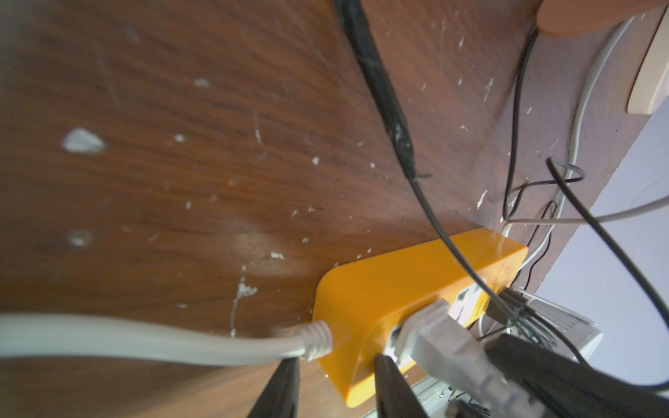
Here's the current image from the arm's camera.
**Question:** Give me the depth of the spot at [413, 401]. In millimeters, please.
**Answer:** 66

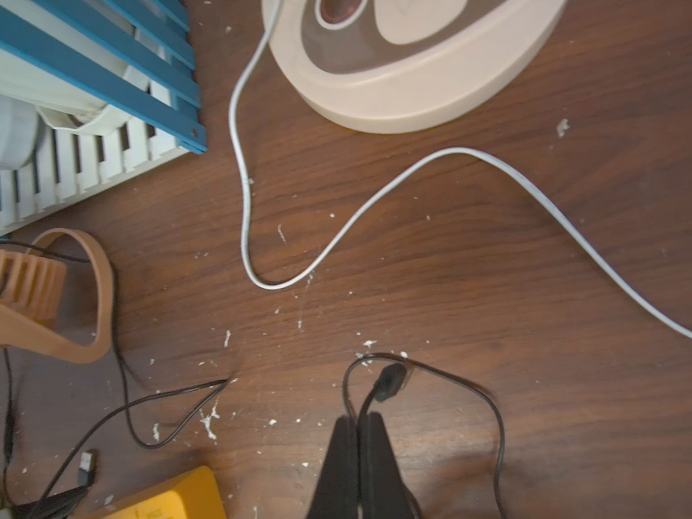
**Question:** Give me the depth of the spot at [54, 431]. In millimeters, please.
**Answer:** 309

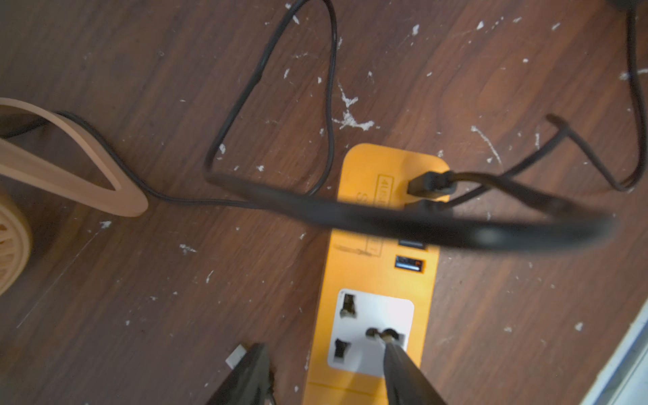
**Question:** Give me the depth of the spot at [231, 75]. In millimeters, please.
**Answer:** 150

